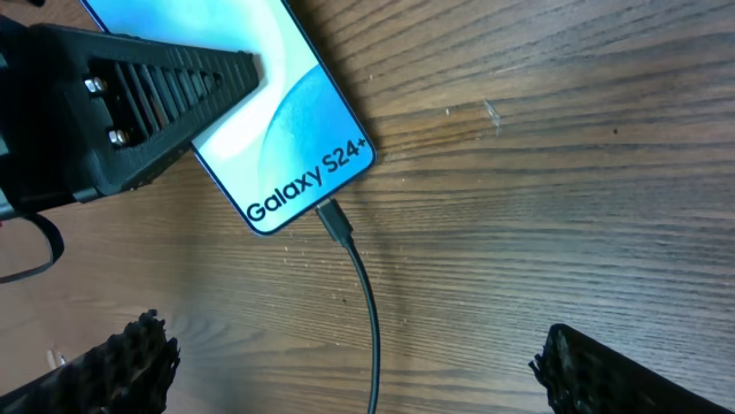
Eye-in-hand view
pixel x=80, y=293 distance to camera = 0.538 m
true distance pixel x=90, y=175 to pixel x=179, y=267 = 0.238 m
far object pixel x=90, y=175 vs pixel x=526, y=253 = pixel x=526, y=253
pixel x=439, y=184 distance from viewpoint = 0.194 m
pixel x=620, y=382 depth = 0.068 m
pixel x=179, y=267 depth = 0.362 m
pixel x=374, y=54 depth (from camera) = 0.188 m
est. distance pixel x=439, y=184 to pixel x=526, y=253 = 0.054 m
